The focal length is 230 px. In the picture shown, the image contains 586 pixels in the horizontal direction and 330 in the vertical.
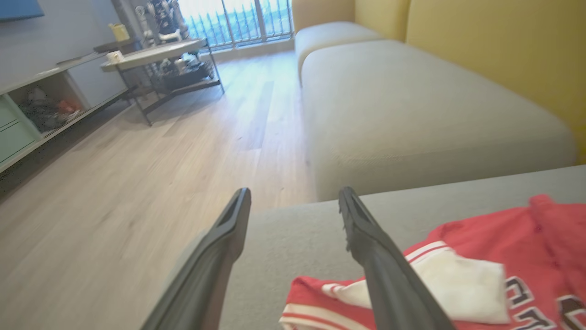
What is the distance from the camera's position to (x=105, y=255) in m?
0.79

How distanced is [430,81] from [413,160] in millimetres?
357

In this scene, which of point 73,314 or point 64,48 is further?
point 64,48

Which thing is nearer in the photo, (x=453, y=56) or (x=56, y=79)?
(x=453, y=56)

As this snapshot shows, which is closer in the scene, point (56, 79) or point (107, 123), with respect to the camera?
point (56, 79)

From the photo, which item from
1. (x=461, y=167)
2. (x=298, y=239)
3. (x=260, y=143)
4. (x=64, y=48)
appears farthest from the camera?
(x=64, y=48)

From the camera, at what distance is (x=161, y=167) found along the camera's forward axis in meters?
1.19

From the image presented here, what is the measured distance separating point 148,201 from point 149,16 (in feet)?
6.05

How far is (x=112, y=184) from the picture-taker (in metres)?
1.13

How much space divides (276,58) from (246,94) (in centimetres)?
103.2

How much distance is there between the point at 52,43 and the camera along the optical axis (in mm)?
1679

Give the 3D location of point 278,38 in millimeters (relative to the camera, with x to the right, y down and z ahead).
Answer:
(-165, -1635, 3031)

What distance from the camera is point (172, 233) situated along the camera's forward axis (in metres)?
0.84

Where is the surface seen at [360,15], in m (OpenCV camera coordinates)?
(0.594, -1.214, 1.867)

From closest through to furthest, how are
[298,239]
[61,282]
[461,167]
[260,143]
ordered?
[298,239]
[461,167]
[61,282]
[260,143]

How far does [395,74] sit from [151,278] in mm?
1058

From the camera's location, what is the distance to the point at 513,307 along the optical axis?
0.598 ft

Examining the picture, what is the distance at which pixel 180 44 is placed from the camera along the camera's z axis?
5.429 ft

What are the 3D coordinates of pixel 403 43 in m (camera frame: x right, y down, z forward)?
(0.629, -0.644, 1.227)

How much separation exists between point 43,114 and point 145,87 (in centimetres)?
99.9

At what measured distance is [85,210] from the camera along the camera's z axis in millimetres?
1001

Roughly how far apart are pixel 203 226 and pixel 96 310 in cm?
38.8

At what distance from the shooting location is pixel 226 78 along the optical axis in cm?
232.7
